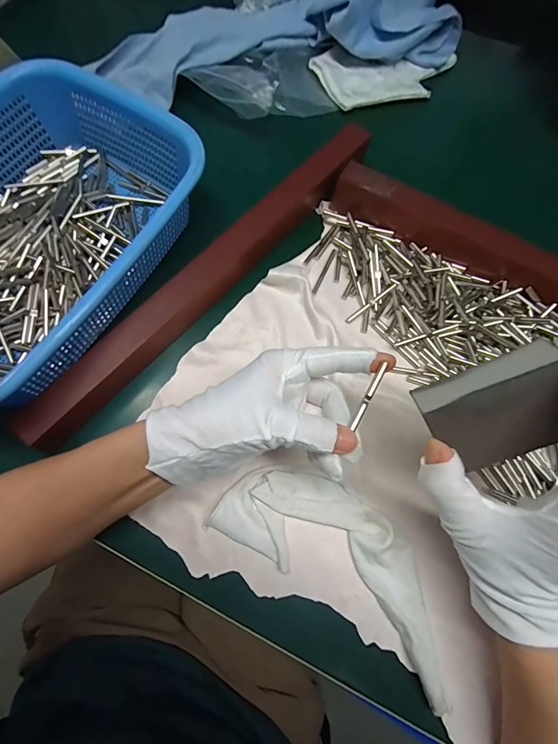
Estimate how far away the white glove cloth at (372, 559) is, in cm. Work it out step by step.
Edges: (211, 512), (447, 710)
Real size ≈ 22.1 cm
Size in the image = √((447 − 211)² + (710 − 512)²) = 308 px
Focal length ≈ 350 px
Distance from the camera = focal length × real size / size in the image = 350 × 22.1 / 308 = 25.1 cm
